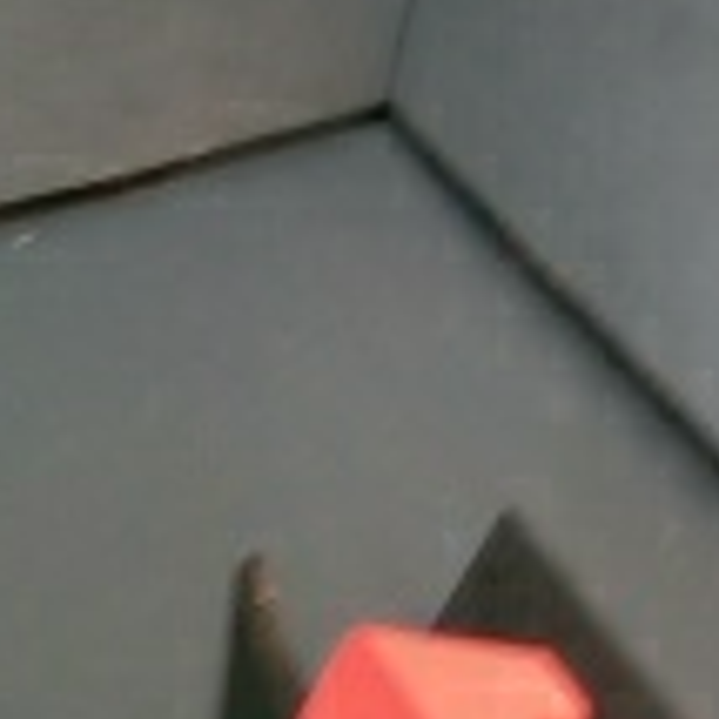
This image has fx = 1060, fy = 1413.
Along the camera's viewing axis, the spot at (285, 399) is 395 millimeters out.
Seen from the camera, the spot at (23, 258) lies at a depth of 415 millimeters.
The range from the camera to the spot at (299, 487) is 370 millimeters.
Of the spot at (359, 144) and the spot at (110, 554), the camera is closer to the spot at (110, 554).
